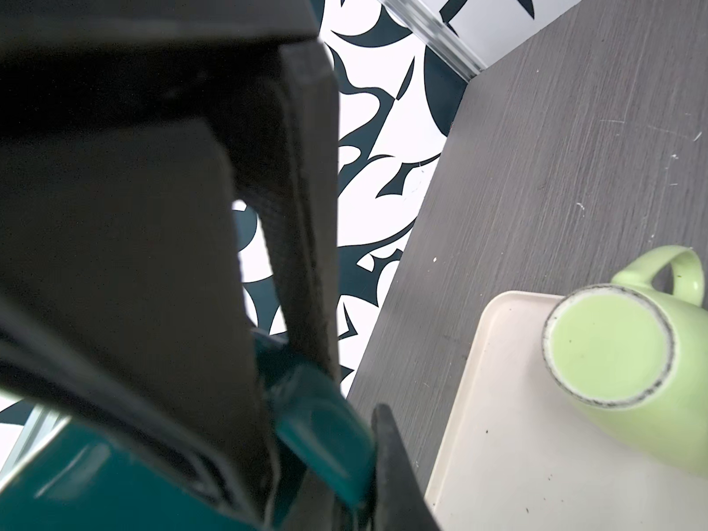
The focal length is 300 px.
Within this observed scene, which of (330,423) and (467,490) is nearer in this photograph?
(330,423)

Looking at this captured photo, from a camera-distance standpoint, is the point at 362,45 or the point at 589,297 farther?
the point at 362,45

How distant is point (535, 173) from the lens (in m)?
0.367

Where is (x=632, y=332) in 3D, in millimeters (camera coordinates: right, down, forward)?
(132, 30, 141)

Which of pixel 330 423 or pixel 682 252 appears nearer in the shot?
pixel 330 423

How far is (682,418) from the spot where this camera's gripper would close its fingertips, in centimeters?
14.4

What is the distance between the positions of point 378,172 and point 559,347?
49.4cm

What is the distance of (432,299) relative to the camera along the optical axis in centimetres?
44.5

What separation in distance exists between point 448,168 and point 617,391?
481 mm

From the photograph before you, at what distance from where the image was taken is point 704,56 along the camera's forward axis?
0.823ft

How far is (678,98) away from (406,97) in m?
0.449

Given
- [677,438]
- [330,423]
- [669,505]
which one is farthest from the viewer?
[669,505]

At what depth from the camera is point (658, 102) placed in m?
0.271

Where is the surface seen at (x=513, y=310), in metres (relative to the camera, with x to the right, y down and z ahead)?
(0.170, 0.044, 0.316)

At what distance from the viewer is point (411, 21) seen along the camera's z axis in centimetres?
60.3

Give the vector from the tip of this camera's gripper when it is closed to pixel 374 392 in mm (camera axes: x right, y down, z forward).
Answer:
(33, 140, 385)

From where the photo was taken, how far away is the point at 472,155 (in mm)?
507

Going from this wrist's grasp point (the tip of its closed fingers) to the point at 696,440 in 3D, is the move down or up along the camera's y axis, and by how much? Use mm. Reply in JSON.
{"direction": "down", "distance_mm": 25}

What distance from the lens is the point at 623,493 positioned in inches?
7.76

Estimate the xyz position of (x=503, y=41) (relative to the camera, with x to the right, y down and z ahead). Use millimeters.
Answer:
(305, -426, 584)

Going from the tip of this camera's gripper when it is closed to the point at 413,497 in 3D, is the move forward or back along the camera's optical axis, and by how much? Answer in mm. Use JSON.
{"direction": "back", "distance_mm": 35}

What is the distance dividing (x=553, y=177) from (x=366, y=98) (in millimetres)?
392

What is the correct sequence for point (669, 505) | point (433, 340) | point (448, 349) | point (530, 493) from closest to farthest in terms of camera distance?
point (669, 505) → point (530, 493) → point (448, 349) → point (433, 340)

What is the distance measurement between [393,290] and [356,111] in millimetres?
339

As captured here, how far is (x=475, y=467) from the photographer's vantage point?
0.288 m

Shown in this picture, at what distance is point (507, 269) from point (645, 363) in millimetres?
225

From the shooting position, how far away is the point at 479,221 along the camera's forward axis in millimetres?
422
